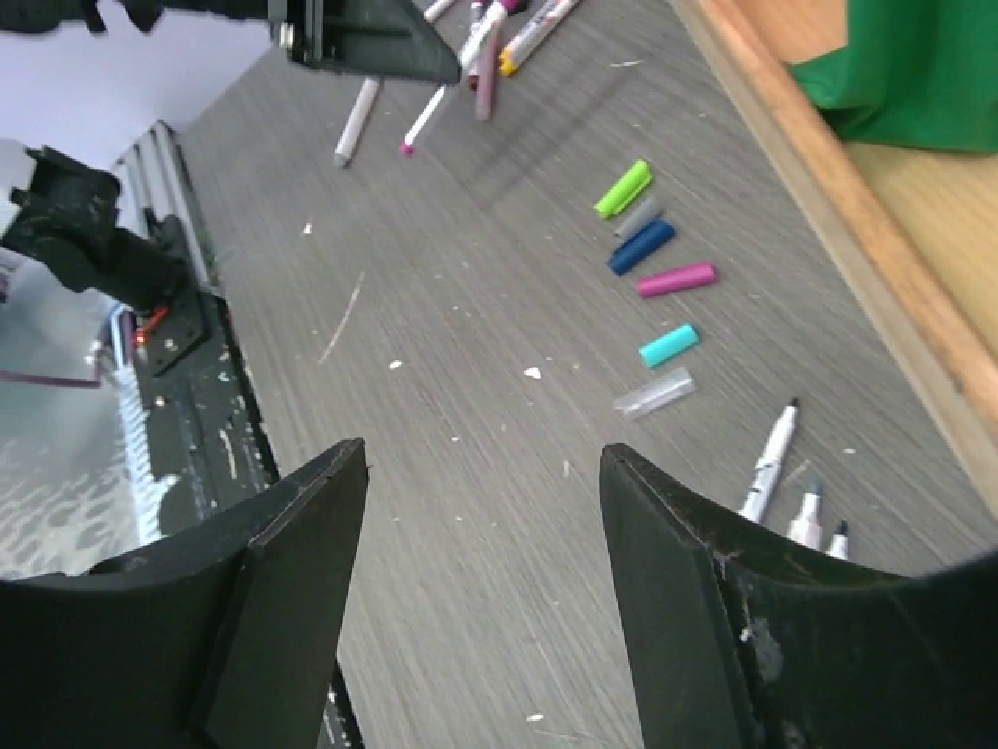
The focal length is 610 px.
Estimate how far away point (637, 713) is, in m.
0.275
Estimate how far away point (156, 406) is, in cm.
53.2
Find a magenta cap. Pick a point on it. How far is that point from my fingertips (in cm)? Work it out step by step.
Where the fingertips would meet: at (481, 455), depth ~ 14.9 cm
Magenta cap: at (697, 273), depth ~ 33.4 cm
Ahead = object depth - fingertip depth = 33.4 - 14.9 = 18.5 cm
Right of the fingertips ~ 11.6 cm
Down from the fingertips ~ -7.7 cm
Total distance = sqrt(ahead**2 + right**2 + down**2) = sqrt(18.5**2 + 11.6**2 + (-7.7)**2) = 23.2 cm
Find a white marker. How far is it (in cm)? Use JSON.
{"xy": [348, 141], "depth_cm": 54.6}
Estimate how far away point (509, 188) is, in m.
0.439
